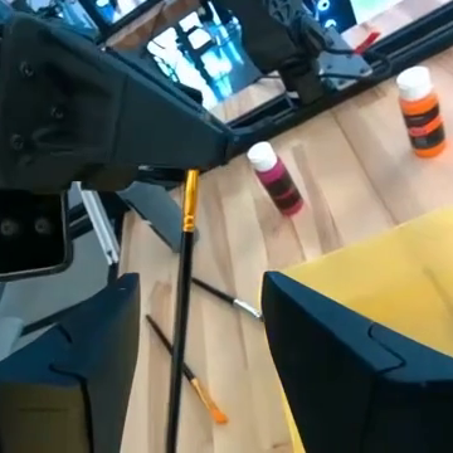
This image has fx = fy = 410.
Which side of centre would the yellow tray at (434, 278) appear on in a copy of this photo wrongly mirrored left-to-right twice, right or left?
right

If you read the photo like a line of Hebrew text, does the yellow tray at (434, 278) come after or before the middle?
before

Hand placement for shoving the bottle at (267, 164) toward the gripper: right or left side of it, from the camera's view?
right

